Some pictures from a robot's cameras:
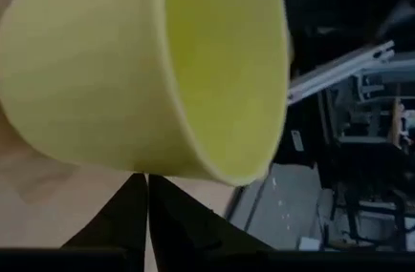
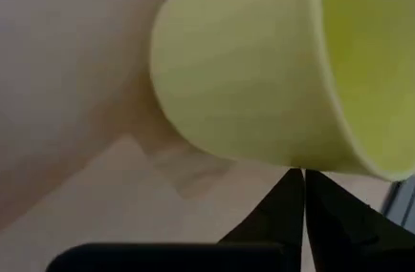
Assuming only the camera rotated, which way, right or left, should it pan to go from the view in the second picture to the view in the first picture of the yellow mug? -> right
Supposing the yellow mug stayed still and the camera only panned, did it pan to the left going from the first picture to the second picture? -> yes
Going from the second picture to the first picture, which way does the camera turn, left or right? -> right
